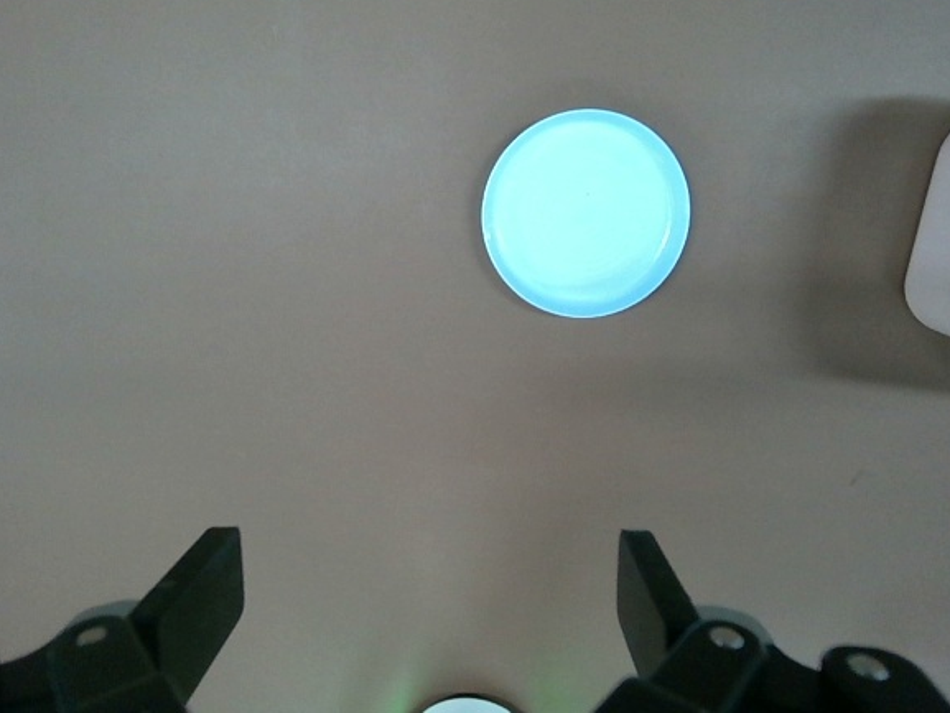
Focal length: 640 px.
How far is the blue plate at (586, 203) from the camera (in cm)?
57.5
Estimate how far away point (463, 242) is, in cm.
60.4
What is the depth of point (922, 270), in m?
0.544
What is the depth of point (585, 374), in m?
0.621
